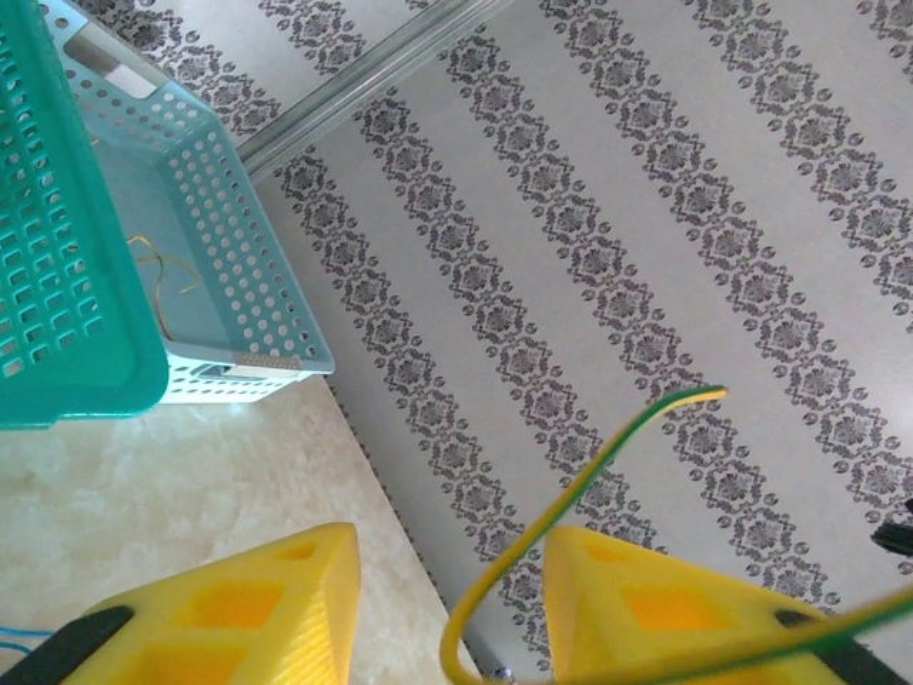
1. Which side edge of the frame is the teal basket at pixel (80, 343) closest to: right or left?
Left
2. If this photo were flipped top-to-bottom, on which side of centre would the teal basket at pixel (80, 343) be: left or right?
Left
